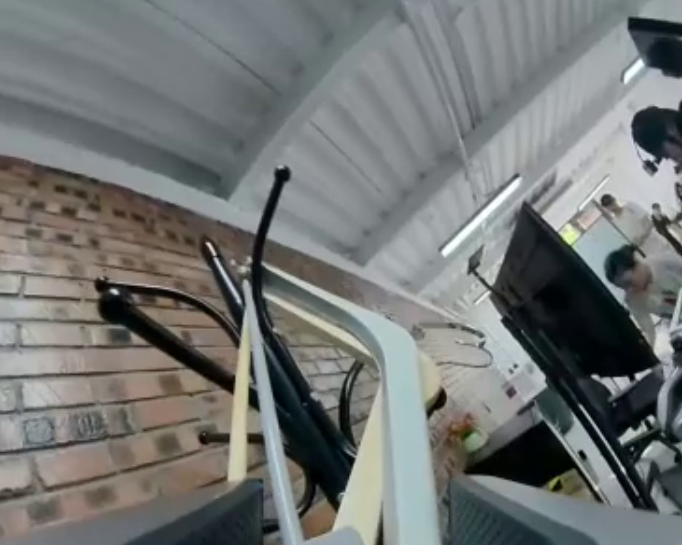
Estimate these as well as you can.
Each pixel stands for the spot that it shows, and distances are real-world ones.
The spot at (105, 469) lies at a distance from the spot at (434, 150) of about 8.8 ft.
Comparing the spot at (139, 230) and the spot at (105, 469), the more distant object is the spot at (139, 230).
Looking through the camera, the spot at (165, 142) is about 4.0 ft away.
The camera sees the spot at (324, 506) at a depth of 1.4 ft.
